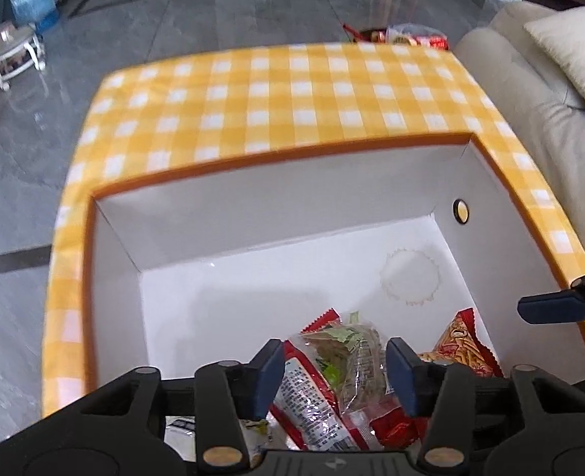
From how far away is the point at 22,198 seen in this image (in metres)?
0.88

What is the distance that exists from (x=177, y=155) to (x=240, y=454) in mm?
376

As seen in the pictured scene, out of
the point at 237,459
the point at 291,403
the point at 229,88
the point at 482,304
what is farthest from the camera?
the point at 229,88

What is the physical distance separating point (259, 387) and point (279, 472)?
0.163 ft

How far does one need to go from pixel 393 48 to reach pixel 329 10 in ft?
4.07

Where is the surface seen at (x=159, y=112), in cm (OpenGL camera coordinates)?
(-17.0, 15.8, -43.8)

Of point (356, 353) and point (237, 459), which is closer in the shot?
point (237, 459)

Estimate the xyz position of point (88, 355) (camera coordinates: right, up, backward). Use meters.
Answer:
(-0.112, -0.061, -0.175)

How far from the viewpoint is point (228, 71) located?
19.14 inches

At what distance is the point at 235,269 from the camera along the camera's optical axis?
0.32 m

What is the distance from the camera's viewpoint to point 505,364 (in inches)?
10.50

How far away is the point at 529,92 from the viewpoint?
57.6 cm

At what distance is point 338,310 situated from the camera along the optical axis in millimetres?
304

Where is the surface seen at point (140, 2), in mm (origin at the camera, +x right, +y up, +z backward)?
(-845, 1255, -1617)

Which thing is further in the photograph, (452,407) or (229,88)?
(229,88)

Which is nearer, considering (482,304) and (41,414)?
(482,304)

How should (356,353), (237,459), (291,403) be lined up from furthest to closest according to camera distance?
(291,403) > (356,353) > (237,459)

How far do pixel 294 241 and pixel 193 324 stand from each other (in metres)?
0.11

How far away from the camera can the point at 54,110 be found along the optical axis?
3.613 feet

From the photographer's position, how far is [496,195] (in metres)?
0.26

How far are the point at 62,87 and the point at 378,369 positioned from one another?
1503 mm

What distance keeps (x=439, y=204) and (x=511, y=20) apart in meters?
0.65

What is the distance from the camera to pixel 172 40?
4.390ft
